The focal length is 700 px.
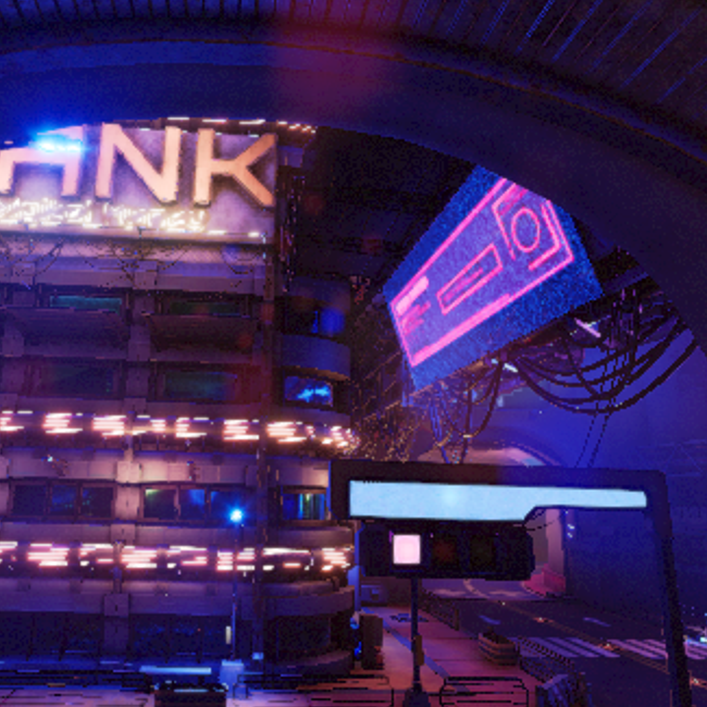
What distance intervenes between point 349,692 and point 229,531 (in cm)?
694

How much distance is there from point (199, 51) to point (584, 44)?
151 inches

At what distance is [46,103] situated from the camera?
8545 millimetres

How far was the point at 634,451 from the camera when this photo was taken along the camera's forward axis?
52503mm

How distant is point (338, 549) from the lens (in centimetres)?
2841

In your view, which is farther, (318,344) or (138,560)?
(318,344)

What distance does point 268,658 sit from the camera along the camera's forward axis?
26875 mm

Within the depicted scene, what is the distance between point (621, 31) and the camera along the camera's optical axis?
21.4ft

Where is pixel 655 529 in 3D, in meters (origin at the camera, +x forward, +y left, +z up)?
(11.71, -4.55, -2.63)

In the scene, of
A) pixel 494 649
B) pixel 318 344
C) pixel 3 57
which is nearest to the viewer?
pixel 3 57

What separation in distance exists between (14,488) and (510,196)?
21.4m

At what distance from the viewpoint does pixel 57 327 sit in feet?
84.8

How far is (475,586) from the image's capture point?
6201cm

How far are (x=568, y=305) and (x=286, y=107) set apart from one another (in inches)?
344

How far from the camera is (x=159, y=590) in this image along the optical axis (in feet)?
85.7

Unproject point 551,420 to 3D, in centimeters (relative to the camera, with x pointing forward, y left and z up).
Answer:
(5350, -1397, -455)

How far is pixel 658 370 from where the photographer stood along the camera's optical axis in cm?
5437

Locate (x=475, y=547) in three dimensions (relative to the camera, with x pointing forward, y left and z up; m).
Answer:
(11.19, -1.75, -2.85)

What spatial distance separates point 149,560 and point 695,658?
88.6 ft

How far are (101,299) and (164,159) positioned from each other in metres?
6.47

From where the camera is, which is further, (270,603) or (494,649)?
(494,649)

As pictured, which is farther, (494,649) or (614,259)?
(494,649)

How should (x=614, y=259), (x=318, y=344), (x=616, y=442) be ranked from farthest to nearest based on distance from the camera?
(x=616, y=442) > (x=318, y=344) > (x=614, y=259)
